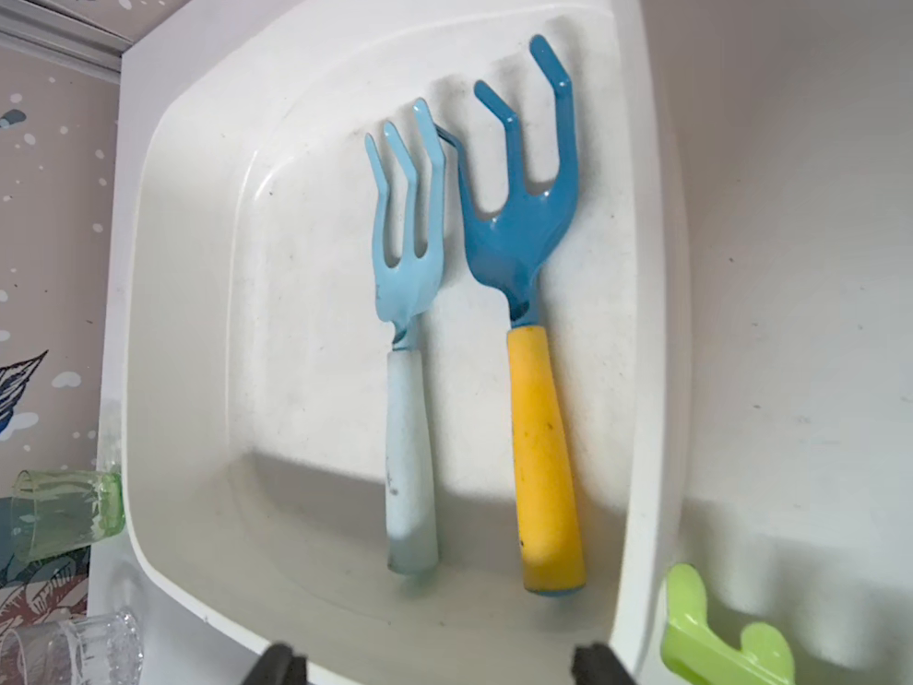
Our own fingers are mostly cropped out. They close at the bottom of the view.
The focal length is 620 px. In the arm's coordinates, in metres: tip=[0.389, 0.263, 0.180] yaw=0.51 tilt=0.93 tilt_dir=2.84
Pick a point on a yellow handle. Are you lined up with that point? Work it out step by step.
Yellow handle: at (552, 559)
Going straight down, the gripper lands at: (761, 535)
Offset right in the picture ~ -0.070 m
Offset up in the picture ~ -0.015 m
Picture right, in the arm's axes = (cos(yaw), sin(yaw)) = (cos(0.51), sin(0.51)) = (0.873, 0.488)
Picture up, in the arm's axes = (-sin(yaw), cos(yaw)) = (-0.488, 0.873)
Move = offset right * picture right + offset up * picture up = -0.070 * (0.873, 0.488) + (-0.015) * (-0.488, 0.873) = (-0.054, -0.047) m
Goal = tip + move = (0.389, 0.263) + (-0.054, -0.047) = (0.335, 0.216) m
Length of the move = sqrt((-0.054)**2 + (-0.047)**2) = 0.072 m
Lined up (within 0.02 m)? 0.072 >= 0.02, so no
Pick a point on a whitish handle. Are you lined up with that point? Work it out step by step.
Whitish handle: at (411, 527)
Going straight down, the gripper lands at: (761, 535)
Offset right in the picture ~ -0.149 m
Offset up in the picture ~ -0.012 m
Picture right, in the arm's axes = (cos(yaw), sin(yaw)) = (cos(0.51), sin(0.51)) = (0.873, 0.488)
Picture up, in the arm's axes = (-sin(yaw), cos(yaw)) = (-0.488, 0.873)
Move = offset right * picture right + offset up * picture up = -0.149 * (0.873, 0.488) + (-0.012) * (-0.488, 0.873) = (-0.124, -0.083) m
Goal = tip + move = (0.389, 0.263) + (-0.124, -0.083) = (0.265, 0.180) m
Length of the move = sqrt((-0.124)**2 + (-0.083)**2) = 0.149 m
Lined up (within 0.02 m)? 0.149 >= 0.02, so no
